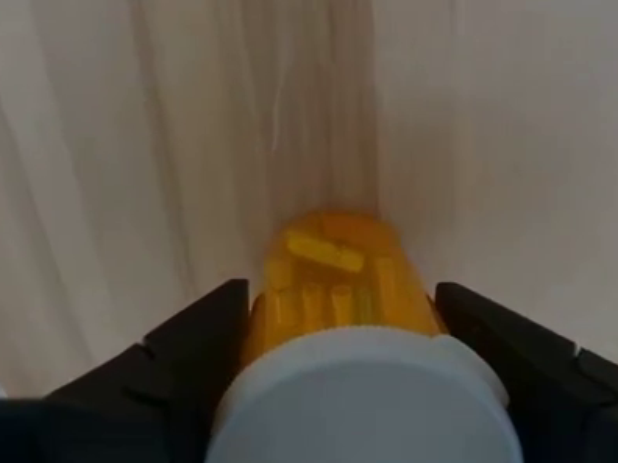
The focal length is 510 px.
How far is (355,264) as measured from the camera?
3.95 inches

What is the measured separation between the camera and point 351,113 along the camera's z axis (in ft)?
0.38

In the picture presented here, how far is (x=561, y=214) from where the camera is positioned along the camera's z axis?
12.8cm

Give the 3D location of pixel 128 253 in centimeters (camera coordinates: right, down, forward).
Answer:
(-4.6, 0.6, 12.8)

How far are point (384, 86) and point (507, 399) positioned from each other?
72 mm

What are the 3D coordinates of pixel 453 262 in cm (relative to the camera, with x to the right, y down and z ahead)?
(3.8, 0.8, 13.3)

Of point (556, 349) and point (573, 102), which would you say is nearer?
point (556, 349)

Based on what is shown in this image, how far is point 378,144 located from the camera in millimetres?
120

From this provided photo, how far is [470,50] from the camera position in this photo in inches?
4.44

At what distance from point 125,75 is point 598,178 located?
116 millimetres

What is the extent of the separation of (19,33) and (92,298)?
0.215ft

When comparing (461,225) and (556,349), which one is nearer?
(556,349)

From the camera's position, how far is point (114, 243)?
0.13 m

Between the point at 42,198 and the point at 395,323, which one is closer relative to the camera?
the point at 395,323

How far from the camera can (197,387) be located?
0.07 metres

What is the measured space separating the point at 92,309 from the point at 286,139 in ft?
0.22

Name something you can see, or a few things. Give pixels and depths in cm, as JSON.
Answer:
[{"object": "orange medicine bottle", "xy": [333, 270], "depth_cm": 10.0}, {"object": "white cap", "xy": [356, 410], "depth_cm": 7.1}]

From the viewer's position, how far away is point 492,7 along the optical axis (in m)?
0.11
